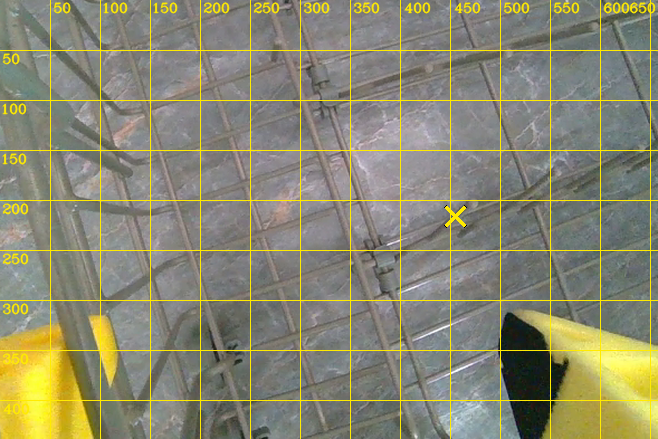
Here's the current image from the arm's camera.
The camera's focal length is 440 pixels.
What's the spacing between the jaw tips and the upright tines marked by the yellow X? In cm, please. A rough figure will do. 23 centimeters
